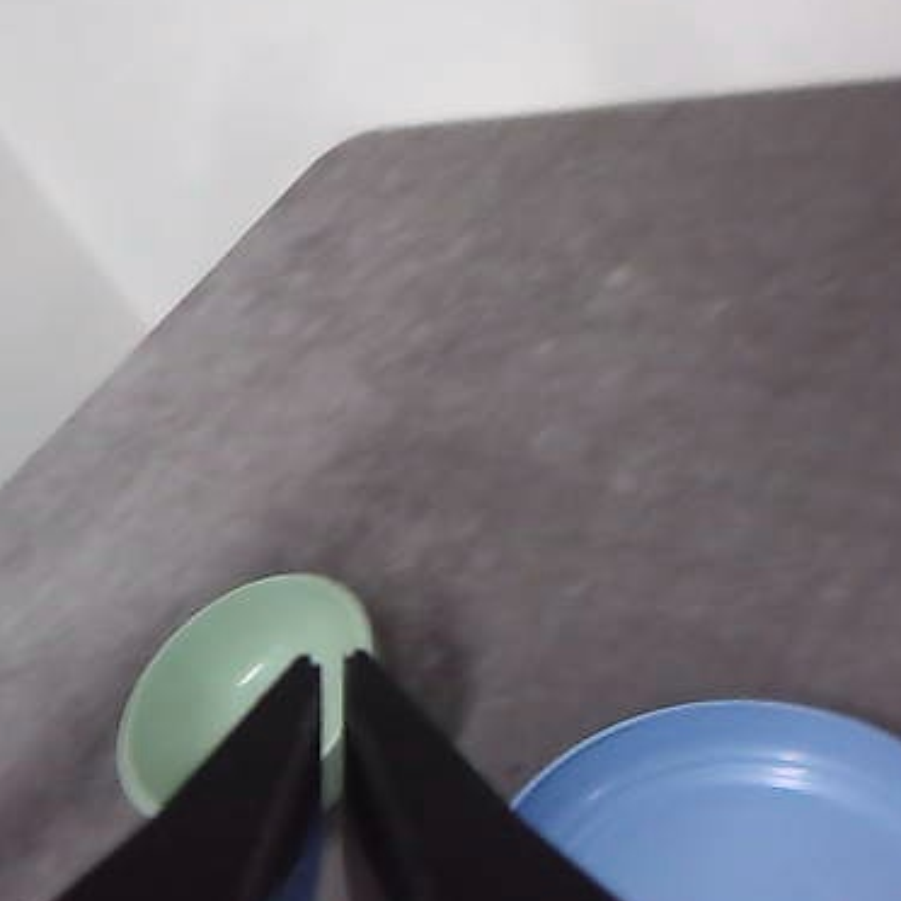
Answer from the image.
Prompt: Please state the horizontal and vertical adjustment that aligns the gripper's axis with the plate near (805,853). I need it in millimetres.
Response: right: 170 / down: 211

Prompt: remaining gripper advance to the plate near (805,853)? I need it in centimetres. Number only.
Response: 20.5

